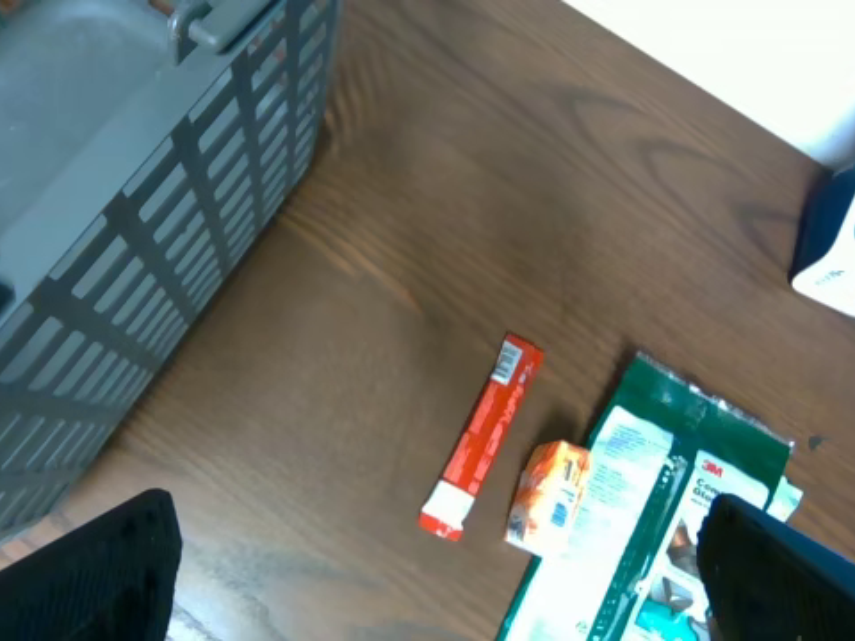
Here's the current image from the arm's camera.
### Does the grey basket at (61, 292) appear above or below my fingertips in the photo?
In the photo, the grey basket at (61, 292) is above the fingertips.

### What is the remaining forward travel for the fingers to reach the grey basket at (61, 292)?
The remaining forward travel before the fingers are even with the grey basket is 4.5 inches.

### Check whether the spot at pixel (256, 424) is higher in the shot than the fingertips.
Yes.

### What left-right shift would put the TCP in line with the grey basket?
Relative to the jaws, the side-to-side position of the grey basket is 5.3 inches to the left.

